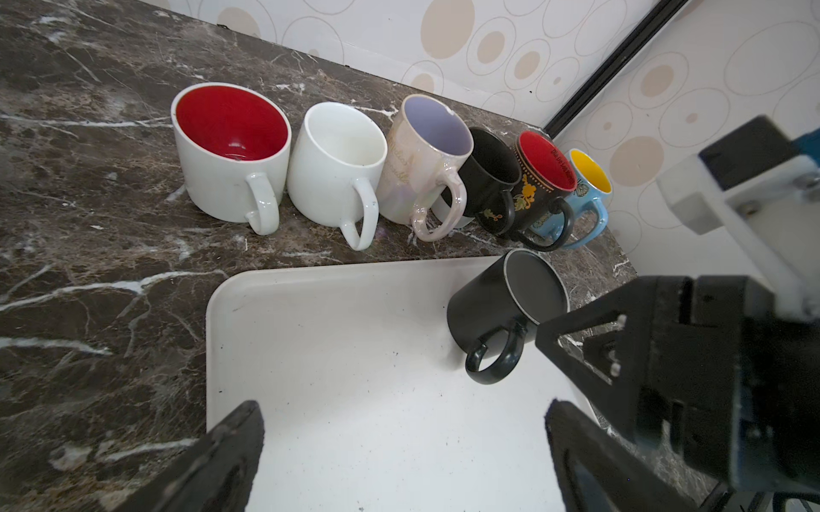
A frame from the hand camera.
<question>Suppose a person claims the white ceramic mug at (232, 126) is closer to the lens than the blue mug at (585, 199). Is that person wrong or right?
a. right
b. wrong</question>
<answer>a. right</answer>
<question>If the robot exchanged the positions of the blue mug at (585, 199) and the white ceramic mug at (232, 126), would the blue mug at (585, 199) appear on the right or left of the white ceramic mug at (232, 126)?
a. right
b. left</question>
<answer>b. left</answer>
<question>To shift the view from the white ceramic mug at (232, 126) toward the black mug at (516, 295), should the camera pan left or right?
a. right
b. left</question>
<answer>a. right</answer>
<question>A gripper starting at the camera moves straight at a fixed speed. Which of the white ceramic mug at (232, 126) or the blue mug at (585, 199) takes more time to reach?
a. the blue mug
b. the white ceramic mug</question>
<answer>a. the blue mug</answer>
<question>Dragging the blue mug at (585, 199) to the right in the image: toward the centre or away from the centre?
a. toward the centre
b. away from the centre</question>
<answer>b. away from the centre</answer>
